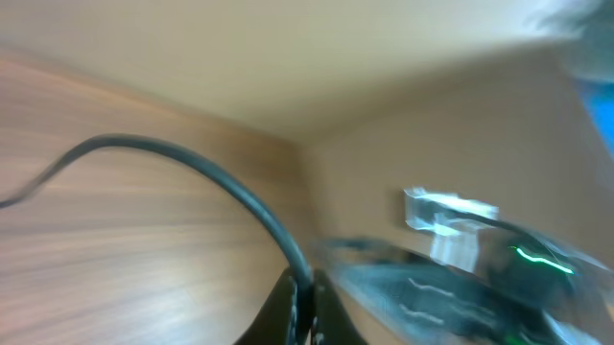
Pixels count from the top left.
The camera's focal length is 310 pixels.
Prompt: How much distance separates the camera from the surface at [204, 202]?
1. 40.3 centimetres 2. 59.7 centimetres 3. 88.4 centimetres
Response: 2.

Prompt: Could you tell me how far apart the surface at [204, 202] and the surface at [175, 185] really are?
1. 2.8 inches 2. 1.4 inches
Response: 1.

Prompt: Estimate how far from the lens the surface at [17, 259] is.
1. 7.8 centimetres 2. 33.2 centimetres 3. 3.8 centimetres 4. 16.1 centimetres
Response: 2.

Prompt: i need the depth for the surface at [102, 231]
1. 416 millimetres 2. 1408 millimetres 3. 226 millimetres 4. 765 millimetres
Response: 1.

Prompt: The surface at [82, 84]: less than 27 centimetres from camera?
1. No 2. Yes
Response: 1.

